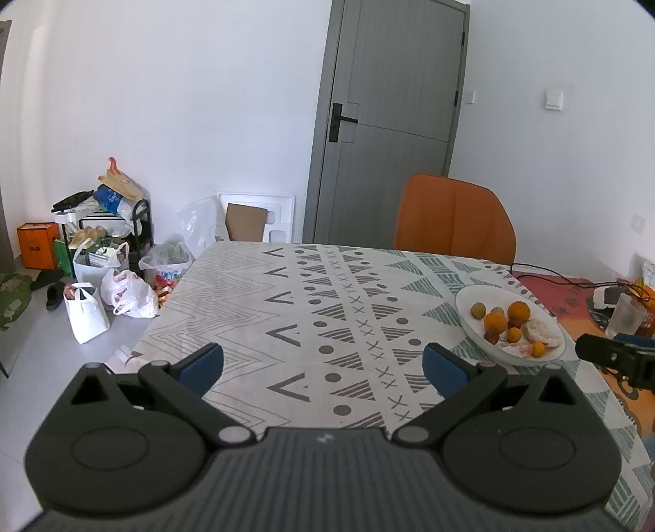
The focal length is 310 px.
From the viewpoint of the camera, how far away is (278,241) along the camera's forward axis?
6.091 feet

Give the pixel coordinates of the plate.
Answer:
(467,307)

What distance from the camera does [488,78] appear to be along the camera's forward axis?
125.8 cm

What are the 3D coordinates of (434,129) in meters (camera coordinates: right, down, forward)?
(0.688, -0.898, 1.664)

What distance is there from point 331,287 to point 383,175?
1.461 meters

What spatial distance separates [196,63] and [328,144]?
93.9 centimetres

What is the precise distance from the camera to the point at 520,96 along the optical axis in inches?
41.39

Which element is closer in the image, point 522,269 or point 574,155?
point 522,269

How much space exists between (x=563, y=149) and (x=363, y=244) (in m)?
1.337

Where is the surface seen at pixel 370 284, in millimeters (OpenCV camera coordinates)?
(77, 20, 513)

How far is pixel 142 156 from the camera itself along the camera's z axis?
1521mm

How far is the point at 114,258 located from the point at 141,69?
1.138 m

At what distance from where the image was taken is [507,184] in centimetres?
123.6

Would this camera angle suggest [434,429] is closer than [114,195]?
Yes

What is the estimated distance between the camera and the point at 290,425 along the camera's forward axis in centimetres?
26.1

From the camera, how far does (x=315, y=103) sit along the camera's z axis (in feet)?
5.035

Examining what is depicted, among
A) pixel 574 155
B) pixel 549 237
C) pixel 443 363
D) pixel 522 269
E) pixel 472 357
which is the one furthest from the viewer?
pixel 549 237

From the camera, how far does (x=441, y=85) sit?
60.29 inches
